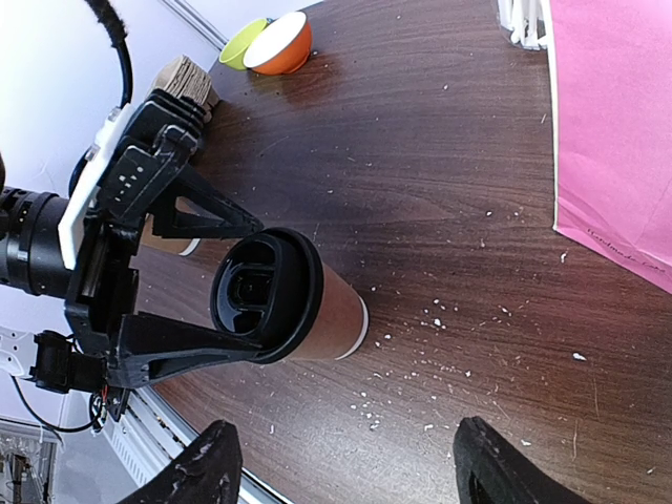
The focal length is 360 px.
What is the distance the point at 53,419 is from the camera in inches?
21.53

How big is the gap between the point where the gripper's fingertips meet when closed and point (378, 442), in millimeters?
170

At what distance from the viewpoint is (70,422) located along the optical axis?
52.5cm

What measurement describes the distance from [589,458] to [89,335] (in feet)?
0.955

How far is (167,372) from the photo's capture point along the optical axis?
0.560ft

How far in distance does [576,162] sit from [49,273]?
0.262 metres

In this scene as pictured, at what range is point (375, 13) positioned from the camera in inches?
17.55

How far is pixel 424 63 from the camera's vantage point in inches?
13.81

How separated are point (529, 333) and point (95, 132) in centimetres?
79.4

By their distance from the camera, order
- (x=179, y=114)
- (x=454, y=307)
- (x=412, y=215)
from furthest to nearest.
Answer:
(x=412, y=215) → (x=454, y=307) → (x=179, y=114)

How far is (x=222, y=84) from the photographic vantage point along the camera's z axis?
625 millimetres

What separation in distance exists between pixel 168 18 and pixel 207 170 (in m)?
0.494

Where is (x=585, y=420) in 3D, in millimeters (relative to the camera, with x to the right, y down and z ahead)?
(152, 106, 168)

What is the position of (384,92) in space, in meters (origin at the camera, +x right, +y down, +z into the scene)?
(0.048, -0.172, 0.365)

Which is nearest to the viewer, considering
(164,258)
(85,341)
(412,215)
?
(85,341)

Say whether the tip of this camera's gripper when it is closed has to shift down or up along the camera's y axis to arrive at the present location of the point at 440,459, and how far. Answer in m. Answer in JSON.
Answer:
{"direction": "down", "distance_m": 0.088}

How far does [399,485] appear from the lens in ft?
0.701

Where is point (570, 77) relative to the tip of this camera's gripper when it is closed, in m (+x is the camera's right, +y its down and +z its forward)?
(0.077, -0.114, 0.003)

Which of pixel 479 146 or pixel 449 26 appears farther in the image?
pixel 449 26

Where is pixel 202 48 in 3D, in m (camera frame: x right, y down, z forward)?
(-0.346, -0.501, 0.749)

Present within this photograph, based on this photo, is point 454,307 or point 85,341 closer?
point 85,341

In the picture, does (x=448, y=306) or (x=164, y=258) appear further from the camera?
(x=164, y=258)

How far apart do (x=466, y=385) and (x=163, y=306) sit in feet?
1.322

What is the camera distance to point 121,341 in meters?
0.132

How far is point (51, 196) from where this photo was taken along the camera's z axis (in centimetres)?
15.2

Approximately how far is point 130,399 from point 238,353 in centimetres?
38.3

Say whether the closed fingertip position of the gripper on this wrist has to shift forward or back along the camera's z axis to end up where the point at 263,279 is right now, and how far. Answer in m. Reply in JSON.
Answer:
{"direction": "forward", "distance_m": 0.121}
